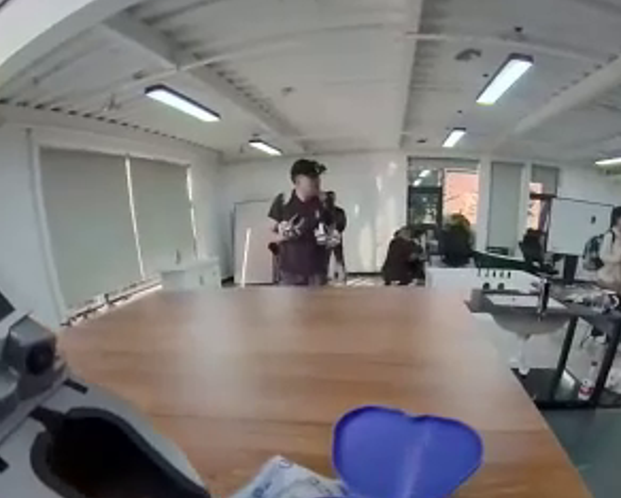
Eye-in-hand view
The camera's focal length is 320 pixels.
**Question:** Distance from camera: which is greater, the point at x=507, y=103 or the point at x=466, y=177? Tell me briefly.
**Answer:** My answer is the point at x=466, y=177.

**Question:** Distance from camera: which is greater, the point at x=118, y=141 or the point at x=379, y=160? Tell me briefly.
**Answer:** My answer is the point at x=379, y=160.

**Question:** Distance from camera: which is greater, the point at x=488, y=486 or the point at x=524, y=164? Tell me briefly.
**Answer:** My answer is the point at x=524, y=164.

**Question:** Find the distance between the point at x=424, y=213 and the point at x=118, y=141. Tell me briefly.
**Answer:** They're about 16.7 feet apart.

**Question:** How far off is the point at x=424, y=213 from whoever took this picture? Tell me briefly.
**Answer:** About 18.8 feet.

